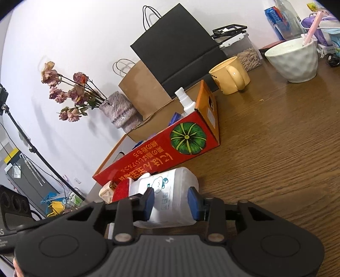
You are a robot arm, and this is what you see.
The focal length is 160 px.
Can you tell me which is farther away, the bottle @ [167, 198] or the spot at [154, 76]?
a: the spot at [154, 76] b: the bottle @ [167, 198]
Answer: a: the spot at [154, 76]
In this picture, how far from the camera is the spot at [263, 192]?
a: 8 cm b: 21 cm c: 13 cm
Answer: c: 13 cm
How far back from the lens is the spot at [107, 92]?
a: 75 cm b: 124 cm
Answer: a: 75 cm
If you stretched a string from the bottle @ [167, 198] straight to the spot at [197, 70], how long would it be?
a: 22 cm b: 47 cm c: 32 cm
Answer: b: 47 cm
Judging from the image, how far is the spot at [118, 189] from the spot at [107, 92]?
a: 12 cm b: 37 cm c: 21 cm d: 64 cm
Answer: d: 64 cm
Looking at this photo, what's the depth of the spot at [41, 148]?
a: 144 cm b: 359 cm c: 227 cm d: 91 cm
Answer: a: 144 cm
